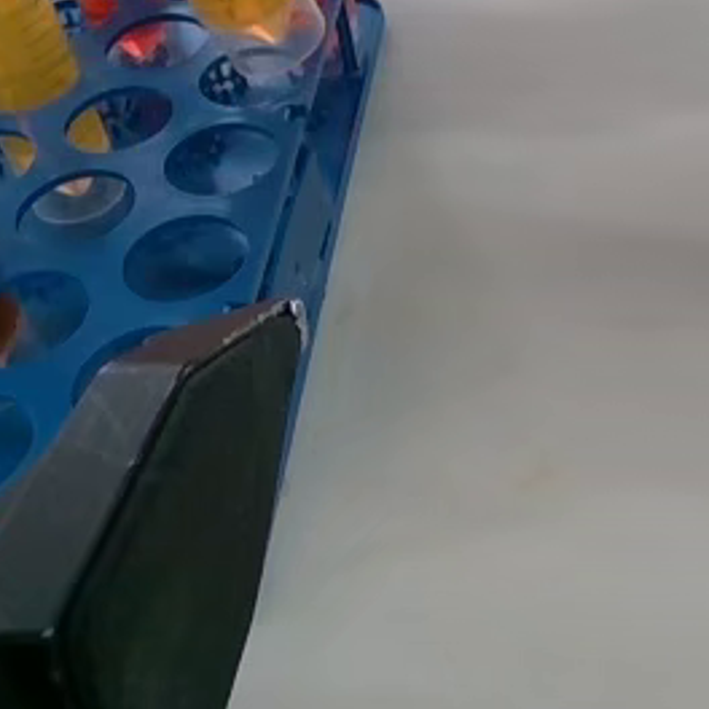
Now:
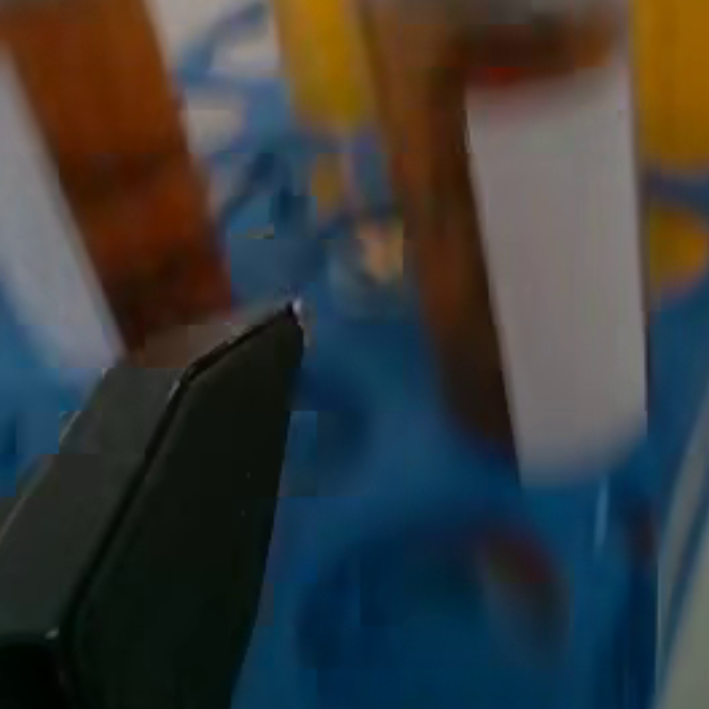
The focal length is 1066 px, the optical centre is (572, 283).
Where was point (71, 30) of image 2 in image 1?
out of view
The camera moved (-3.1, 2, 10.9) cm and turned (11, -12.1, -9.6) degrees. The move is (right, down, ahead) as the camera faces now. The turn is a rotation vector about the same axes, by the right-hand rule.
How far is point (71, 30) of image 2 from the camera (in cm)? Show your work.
Match in image 1: out of view, so can't triangulate
Depth by eye ~ 12.7 cm
